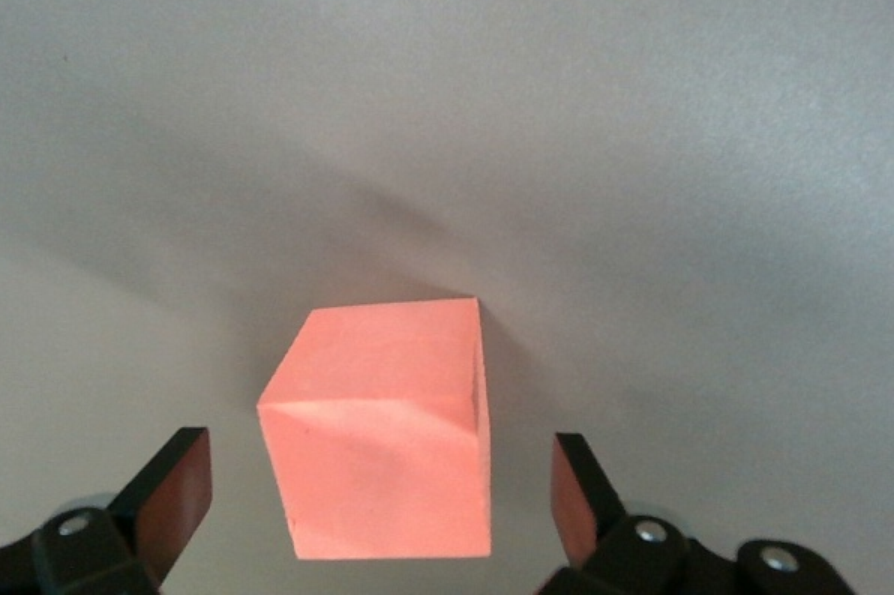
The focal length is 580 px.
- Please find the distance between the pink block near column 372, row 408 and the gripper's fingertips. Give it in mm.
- 16 mm
